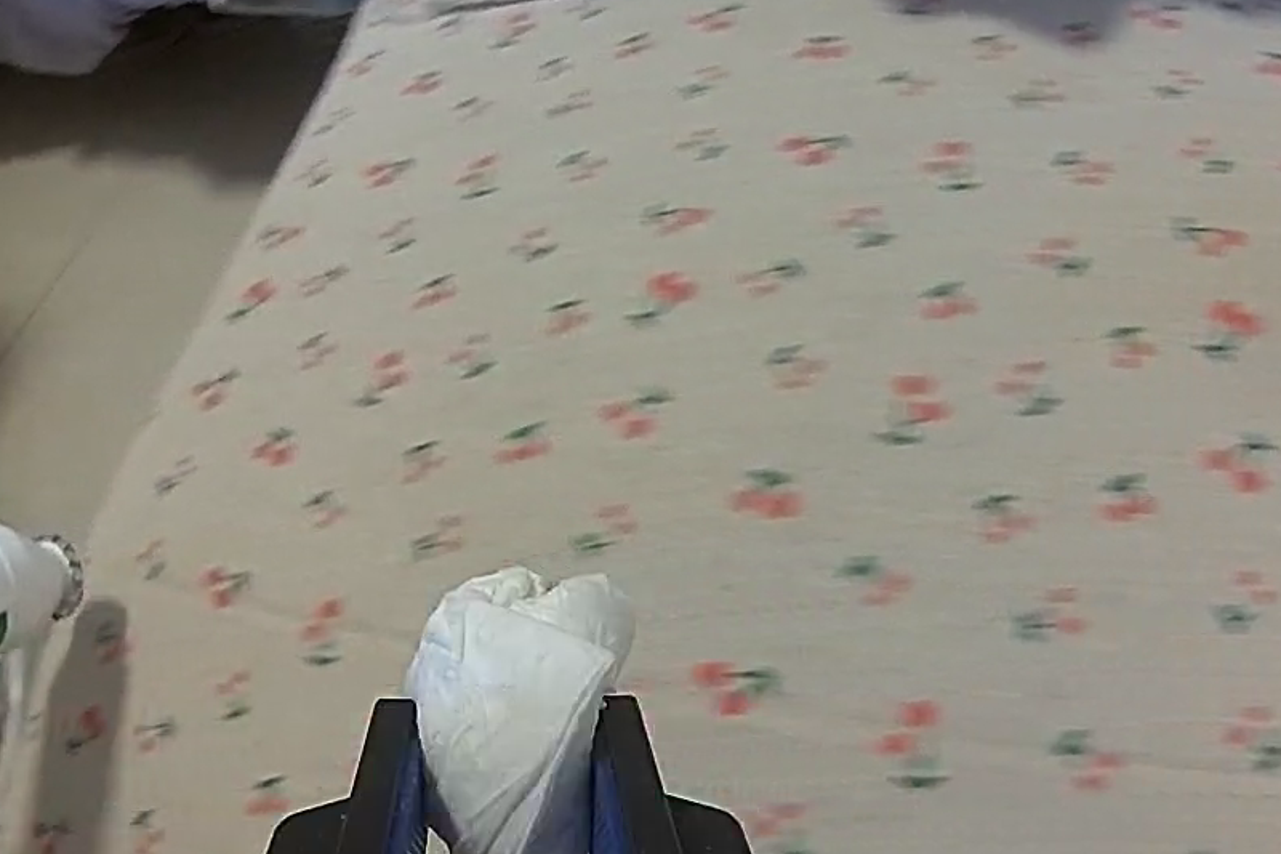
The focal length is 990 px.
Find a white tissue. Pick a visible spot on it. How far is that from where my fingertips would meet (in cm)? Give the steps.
Where the fingertips would meet: at (517, 752), depth: about 12.9 cm
White tissue: at (514, 664), depth: about 11.2 cm
Forward = object depth - fingertip depth = 11.2 - 12.9 = -1.7 cm
Right of the fingertips: about 0.0 cm
Down from the fingertips: about -1.5 cm
Distance = sqrt(forward^2 + right^2 + down^2) = sqrt((-1.7)^2 + 0.0^2 + (-1.5)^2) = 2.3 cm
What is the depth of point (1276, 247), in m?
0.190
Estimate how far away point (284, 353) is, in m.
0.314
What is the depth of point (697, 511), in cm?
22.9
